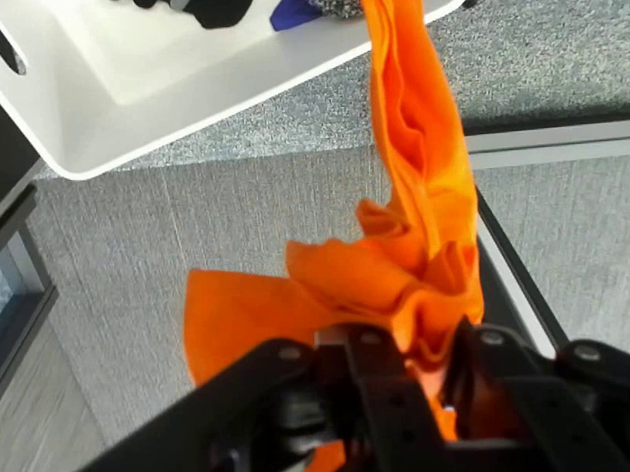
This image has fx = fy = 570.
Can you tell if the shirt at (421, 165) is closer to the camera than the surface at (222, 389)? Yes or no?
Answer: no
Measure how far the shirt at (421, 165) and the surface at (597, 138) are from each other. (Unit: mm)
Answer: 1415
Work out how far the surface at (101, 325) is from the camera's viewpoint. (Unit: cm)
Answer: 167.2
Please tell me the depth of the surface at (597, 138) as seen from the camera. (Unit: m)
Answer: 1.396
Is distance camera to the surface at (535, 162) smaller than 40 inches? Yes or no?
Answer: no
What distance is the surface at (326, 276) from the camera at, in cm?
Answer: 14.7
